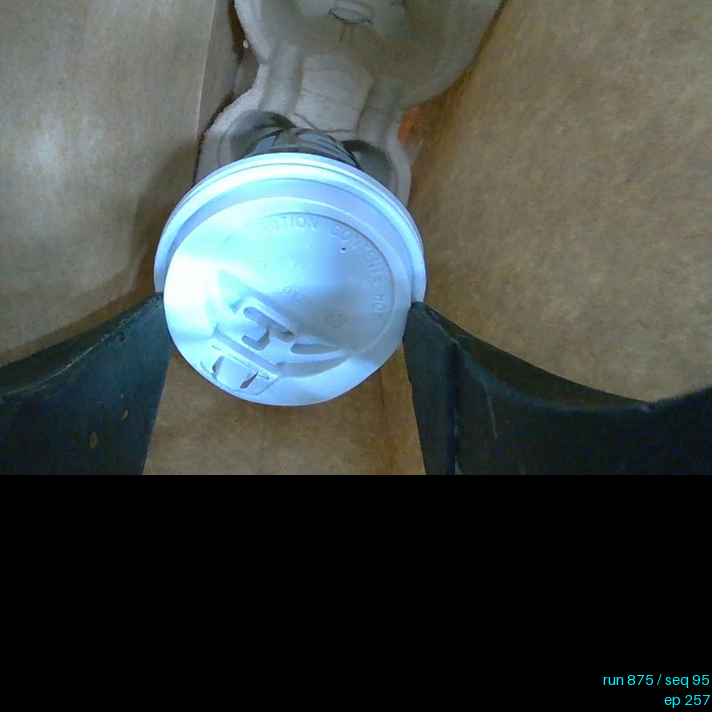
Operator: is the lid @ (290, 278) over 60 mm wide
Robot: yes
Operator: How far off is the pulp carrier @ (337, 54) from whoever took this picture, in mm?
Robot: about 207 mm
